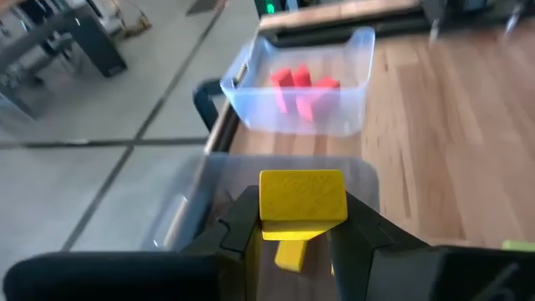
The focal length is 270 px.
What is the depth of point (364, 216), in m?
0.078
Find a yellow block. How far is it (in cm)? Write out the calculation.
Location: (303, 201)
Edges: (259, 205), (346, 204)
Apparent size = √((346 − 259)² + (205 − 204)²) = 87 px
Real size ≈ 2.6 cm
Distance = focal length × real size / apparent size = 270 × 2.6 / 87 = 8.1 cm
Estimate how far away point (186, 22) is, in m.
3.419
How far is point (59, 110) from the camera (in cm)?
269.6
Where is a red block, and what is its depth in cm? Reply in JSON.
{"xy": [314, 104], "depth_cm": 33.5}
